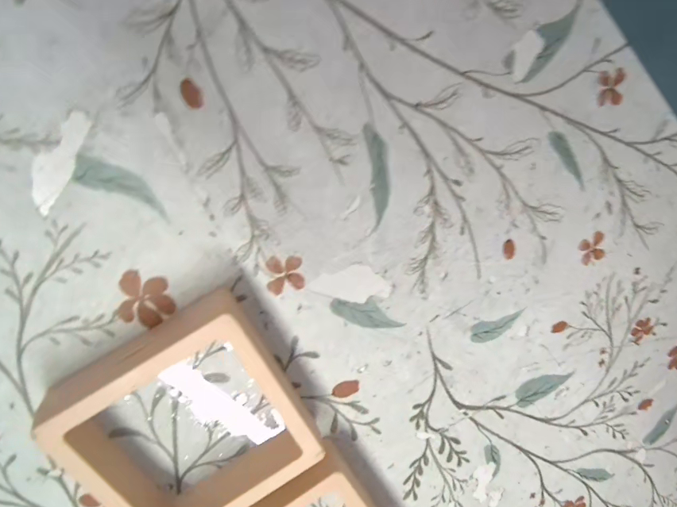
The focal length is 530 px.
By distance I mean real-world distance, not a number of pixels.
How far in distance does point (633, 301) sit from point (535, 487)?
0.334 ft

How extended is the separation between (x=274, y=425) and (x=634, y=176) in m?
0.17

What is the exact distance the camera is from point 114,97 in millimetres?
161

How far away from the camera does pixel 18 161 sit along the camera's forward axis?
0.529ft

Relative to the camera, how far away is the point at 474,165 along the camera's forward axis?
19.2 centimetres

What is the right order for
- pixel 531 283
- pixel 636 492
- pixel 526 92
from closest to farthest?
1. pixel 526 92
2. pixel 531 283
3. pixel 636 492

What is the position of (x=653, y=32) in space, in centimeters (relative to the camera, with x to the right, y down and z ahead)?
(10.8, -7.1, 17.3)

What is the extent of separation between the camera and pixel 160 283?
0.596 feet

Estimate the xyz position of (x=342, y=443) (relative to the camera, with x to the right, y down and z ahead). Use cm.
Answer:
(0.2, 7.5, 22.0)

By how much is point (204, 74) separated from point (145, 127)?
23 mm

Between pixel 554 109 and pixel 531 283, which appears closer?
pixel 554 109

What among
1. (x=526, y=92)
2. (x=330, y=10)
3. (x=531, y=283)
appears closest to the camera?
(x=330, y=10)

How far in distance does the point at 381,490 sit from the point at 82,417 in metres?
0.13

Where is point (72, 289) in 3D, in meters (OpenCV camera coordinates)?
(-0.081, 0.011, 0.176)

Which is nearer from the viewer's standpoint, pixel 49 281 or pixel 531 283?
pixel 49 281

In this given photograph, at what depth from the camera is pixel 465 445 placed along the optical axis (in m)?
0.24

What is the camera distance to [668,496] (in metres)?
0.29

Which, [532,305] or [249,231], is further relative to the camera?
[532,305]

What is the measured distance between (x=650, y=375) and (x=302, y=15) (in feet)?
0.74

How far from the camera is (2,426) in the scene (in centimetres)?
18.6

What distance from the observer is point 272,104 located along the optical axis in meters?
0.17

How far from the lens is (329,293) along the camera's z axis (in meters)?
0.20

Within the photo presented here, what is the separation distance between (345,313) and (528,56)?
0.11m
